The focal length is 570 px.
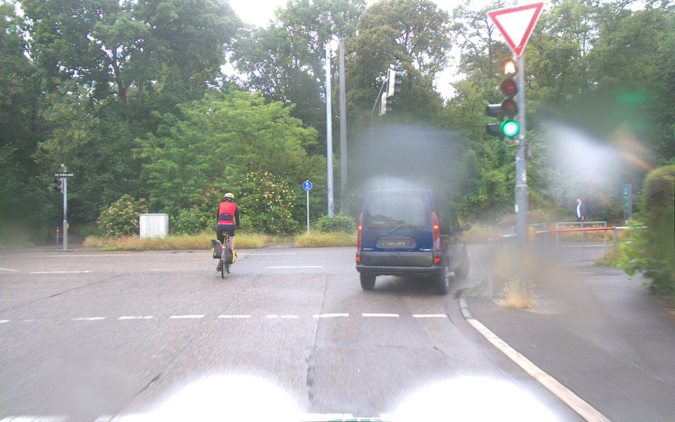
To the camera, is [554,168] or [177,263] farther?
[554,168]

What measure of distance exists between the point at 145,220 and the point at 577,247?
17522 mm

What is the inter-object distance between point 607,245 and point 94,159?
2654cm

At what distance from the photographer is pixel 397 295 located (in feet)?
32.1

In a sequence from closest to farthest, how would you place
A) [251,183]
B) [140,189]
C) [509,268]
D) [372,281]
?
[372,281], [509,268], [251,183], [140,189]

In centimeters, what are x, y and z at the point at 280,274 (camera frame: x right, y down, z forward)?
(-143, 145, 1299)

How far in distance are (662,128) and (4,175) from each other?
40287mm

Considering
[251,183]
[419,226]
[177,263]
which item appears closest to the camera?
[419,226]

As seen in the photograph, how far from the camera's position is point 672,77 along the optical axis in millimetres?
33960

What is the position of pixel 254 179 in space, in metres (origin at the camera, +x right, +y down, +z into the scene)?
(-4.70, -1.41, 30.23)

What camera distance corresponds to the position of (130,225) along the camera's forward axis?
2978 centimetres

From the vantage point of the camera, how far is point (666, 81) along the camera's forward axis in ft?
121

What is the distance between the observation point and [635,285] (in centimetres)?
942

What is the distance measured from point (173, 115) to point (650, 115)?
27.3 meters

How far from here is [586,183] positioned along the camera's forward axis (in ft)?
103

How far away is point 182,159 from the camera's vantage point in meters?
30.5

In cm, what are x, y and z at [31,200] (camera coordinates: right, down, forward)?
(-1772, -40, 3231)

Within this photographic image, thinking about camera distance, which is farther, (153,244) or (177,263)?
(153,244)

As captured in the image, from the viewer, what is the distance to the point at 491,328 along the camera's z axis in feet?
22.9

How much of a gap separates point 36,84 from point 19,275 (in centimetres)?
2820

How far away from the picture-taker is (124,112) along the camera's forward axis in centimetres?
3397

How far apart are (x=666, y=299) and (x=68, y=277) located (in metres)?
12.2
